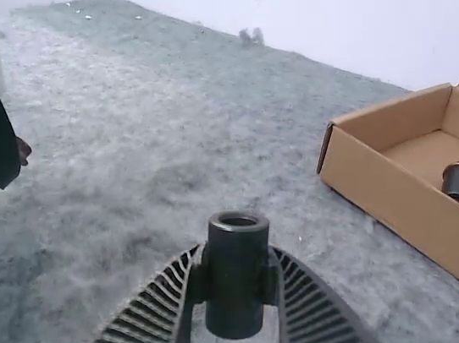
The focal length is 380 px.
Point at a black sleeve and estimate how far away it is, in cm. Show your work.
Position in the image: (236, 281)
Endpoints: (237, 211), (237, 339)
Size in the image = 339 − 211 = 128 px
Physical size ≈ 4.0 cm
Depth = focal length × physical size / size in the image = 380 × 4.0 / 128 = 11.9 cm
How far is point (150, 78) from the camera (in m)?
0.37
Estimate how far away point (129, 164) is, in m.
0.26
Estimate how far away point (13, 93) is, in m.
0.32
